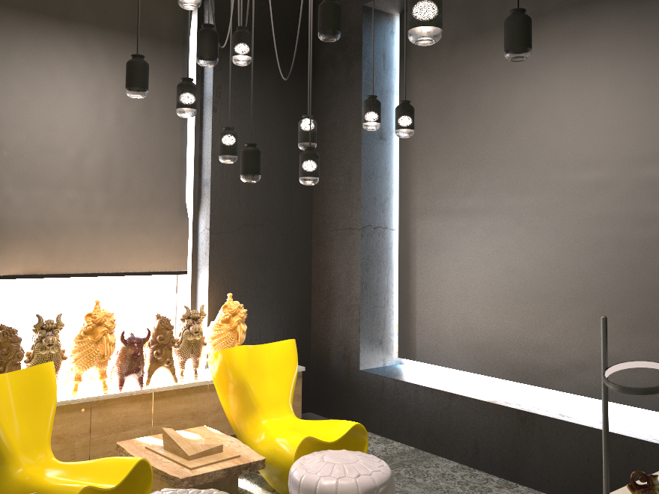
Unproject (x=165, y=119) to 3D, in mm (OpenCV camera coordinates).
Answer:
(-1399, -1085, 5536)

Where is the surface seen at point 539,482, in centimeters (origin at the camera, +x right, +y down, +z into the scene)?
(136, 152, 446)

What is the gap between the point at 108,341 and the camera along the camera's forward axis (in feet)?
14.9

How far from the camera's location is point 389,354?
19.7ft

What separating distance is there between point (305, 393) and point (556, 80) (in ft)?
11.5

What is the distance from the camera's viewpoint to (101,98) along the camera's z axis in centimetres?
518

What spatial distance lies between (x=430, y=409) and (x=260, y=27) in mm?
3580

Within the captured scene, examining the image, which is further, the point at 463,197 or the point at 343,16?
the point at 343,16

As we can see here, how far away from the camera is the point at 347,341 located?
233 inches

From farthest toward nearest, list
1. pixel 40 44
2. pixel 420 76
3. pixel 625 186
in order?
pixel 420 76
pixel 40 44
pixel 625 186

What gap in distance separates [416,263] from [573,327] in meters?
1.52

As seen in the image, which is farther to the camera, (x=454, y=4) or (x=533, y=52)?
(x=454, y=4)

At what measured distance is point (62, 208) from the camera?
5.01 meters

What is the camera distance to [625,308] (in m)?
4.43

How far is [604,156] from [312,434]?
2695 millimetres

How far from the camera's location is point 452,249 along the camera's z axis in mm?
5540

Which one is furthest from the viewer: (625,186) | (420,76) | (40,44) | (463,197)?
(420,76)

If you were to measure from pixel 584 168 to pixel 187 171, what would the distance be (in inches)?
128

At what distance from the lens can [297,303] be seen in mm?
6201

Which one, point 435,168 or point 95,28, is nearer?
point 95,28

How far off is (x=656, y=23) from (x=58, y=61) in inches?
167

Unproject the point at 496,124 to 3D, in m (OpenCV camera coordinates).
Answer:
(1.31, -0.96, 5.19)

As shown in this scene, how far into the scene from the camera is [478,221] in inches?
210
